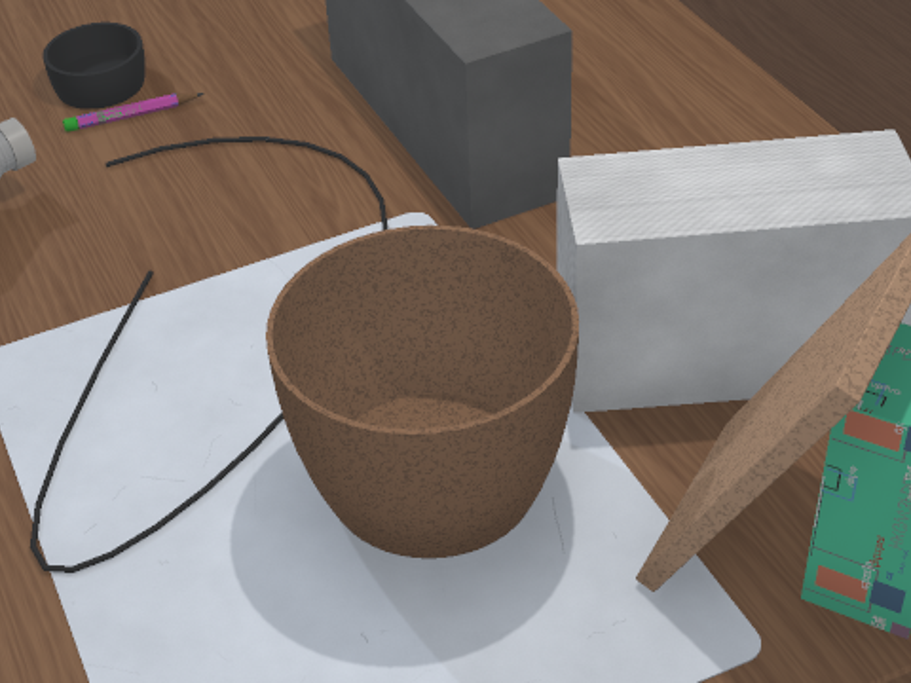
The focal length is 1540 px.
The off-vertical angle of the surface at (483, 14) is 90°.
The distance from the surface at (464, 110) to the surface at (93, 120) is 284 mm.
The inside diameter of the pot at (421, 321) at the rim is 135 mm.
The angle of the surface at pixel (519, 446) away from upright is 4°.
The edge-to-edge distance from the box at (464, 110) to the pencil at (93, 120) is 93 mm.
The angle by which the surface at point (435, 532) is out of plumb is 15°.
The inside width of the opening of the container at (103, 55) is 62 mm.
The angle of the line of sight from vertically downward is 48°.
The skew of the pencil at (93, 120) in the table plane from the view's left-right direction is 19°.
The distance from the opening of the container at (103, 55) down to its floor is 22 mm.
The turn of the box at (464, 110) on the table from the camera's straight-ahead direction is 24°.
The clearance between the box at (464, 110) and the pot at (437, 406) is 127 mm.
